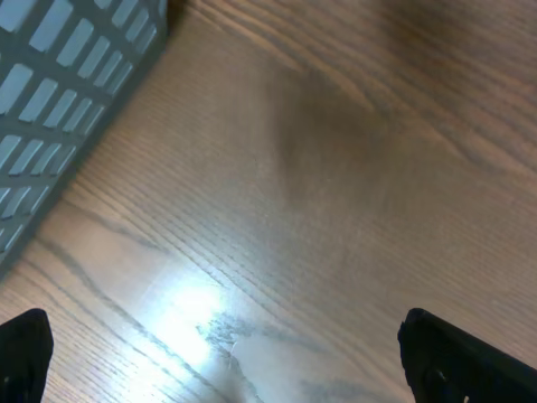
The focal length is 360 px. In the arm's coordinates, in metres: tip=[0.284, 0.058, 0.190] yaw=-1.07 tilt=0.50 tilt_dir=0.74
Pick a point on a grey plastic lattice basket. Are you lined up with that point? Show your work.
Grey plastic lattice basket: at (1, 78)
Spot straight below the gripper: (251, 252)
Gap right in the image ≈ -0.108 m
Gap up in the image ≈ 0.091 m
Image right, in the arm's axes = (cos(yaw), sin(yaw)) = (cos(-1.07), sin(-1.07)) = (0.480, -0.877)
Image up, in the arm's axes = (-sin(yaw), cos(yaw)) = (0.877, 0.480)
Move = gap right × image right + gap up × image up = -0.108 × (0.480, -0.877) + 0.091 × (0.877, 0.480) = (0.028, 0.138) m
Goal = tip + move = (0.284, 0.058) + (0.028, 0.138) = (0.312, 0.196) m
Length of the move = √(0.028² + 0.138²) = 0.141 m
Lined up (within 0.02 m)? 0.141 ≥ 0.02, so no
